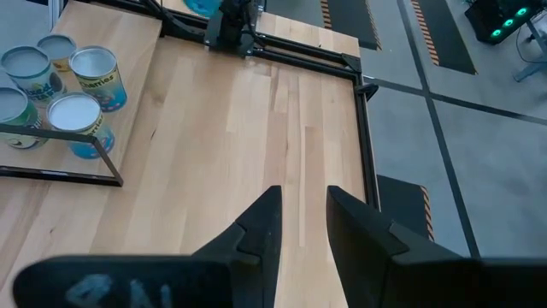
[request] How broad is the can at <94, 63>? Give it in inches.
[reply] 2.5 in
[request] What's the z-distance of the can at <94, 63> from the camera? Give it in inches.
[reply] 17.8 in
